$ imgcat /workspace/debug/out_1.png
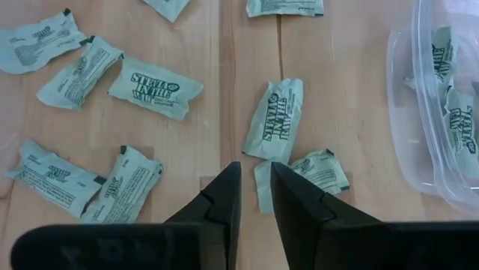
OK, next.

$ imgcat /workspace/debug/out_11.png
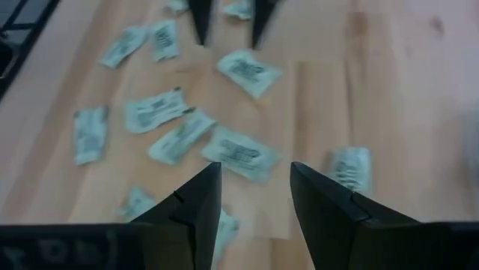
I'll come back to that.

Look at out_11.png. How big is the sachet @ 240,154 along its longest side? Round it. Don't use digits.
five centimetres
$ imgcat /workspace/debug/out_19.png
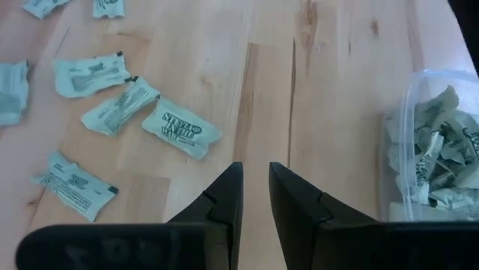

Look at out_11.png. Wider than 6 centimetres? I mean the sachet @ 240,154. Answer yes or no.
no
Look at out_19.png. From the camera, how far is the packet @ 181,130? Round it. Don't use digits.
nineteen centimetres
